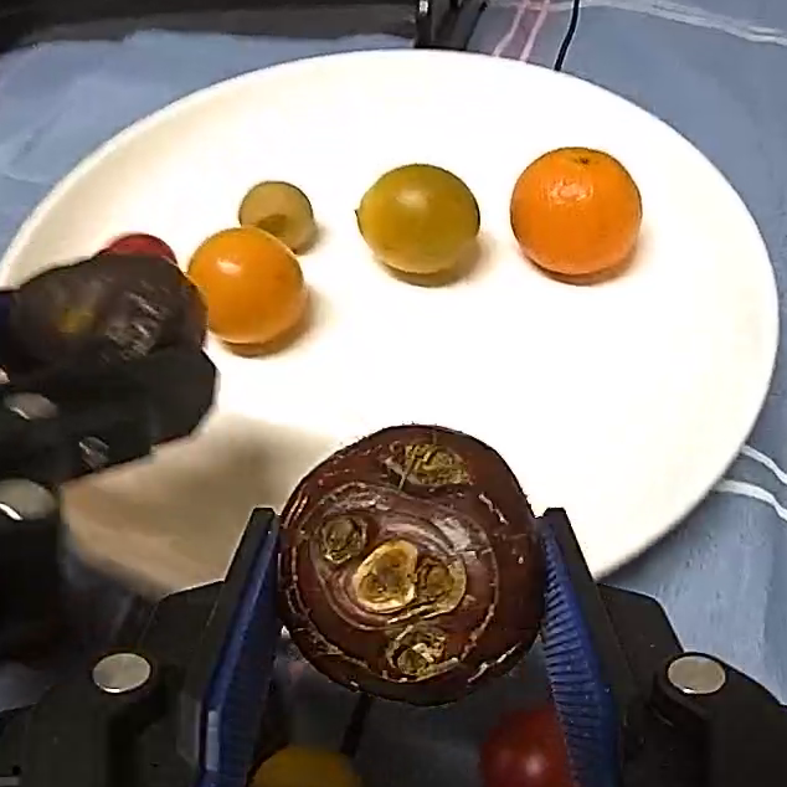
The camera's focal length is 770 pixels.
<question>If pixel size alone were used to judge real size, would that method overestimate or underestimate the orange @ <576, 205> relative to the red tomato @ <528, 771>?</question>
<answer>Underestimate</answer>
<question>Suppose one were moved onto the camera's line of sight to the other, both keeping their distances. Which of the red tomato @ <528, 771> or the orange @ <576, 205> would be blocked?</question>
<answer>The orange</answer>
